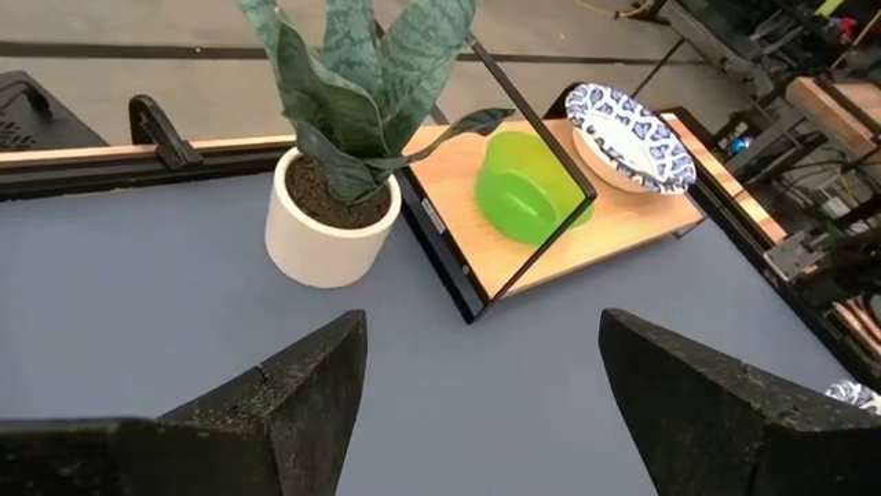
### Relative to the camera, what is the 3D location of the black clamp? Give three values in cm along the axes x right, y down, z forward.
(-23.2, -9.8, 35.4)

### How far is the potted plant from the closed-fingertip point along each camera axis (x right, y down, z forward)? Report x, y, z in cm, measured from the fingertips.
(-8.7, -3.4, 20.5)

